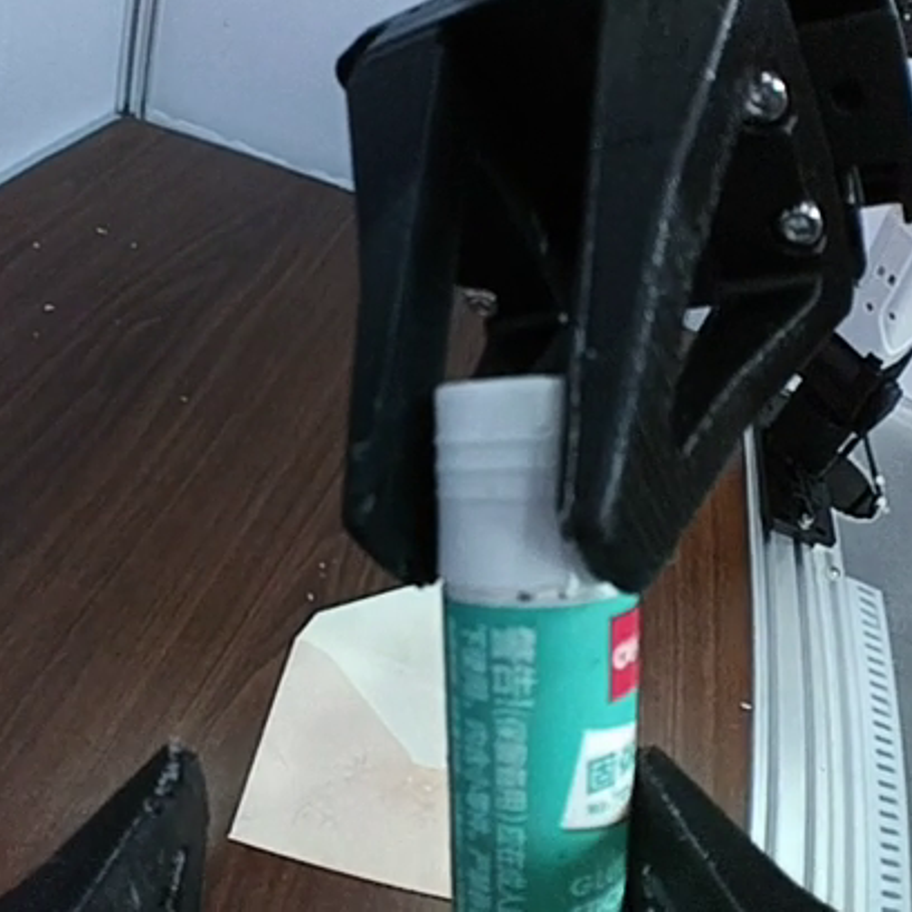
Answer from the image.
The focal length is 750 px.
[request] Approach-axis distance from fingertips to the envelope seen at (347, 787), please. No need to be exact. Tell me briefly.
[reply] 15 cm from the fingertips.
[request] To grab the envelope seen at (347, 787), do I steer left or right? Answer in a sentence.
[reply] Pretty sure it's left.
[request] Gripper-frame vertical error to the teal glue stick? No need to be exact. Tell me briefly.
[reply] Approximately 3 cm up.
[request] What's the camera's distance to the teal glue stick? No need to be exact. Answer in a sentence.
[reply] The depth is 7 cm.
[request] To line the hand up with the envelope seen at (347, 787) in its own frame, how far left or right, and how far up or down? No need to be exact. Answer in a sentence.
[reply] Move the gripper 3 cm left and 21 cm down.
